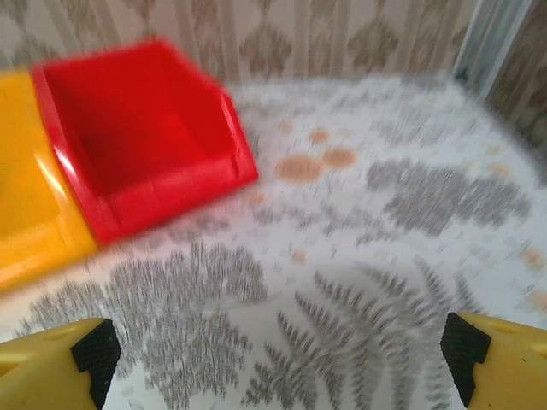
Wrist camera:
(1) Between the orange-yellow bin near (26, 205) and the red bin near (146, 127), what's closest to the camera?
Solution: Closer: the orange-yellow bin
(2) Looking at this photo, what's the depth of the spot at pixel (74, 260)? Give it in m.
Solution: Roughly 0.213 meters from the viewpoint.
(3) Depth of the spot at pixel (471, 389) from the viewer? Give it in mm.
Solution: The depth is 82 millimeters.
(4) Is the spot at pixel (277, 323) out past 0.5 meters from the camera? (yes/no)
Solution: no
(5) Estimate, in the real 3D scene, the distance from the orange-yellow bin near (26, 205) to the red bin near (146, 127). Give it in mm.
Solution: The distance is about 133 millimeters.
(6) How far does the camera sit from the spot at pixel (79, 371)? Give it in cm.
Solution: Its depth is about 7.7 centimeters.
